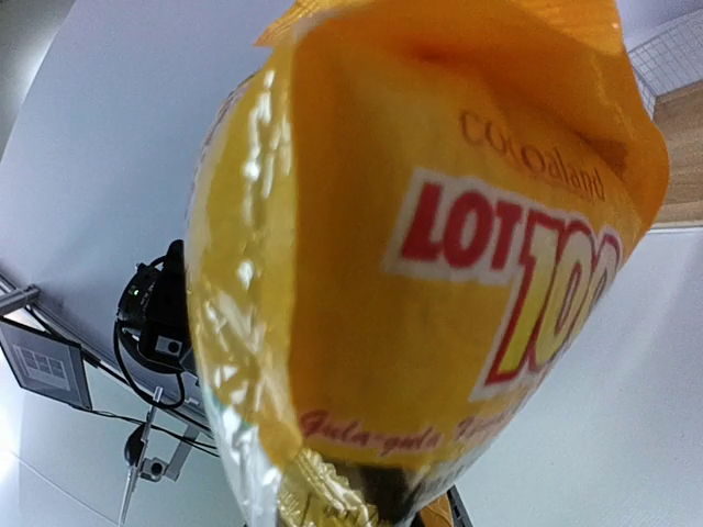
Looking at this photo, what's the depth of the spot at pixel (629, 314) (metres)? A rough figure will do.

0.27 metres

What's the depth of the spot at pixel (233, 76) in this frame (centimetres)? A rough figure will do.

58 centimetres

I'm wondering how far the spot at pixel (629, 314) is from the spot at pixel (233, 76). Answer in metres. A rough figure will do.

0.66 metres

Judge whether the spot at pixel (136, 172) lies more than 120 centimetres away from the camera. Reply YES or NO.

NO

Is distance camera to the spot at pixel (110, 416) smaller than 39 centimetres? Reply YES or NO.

NO

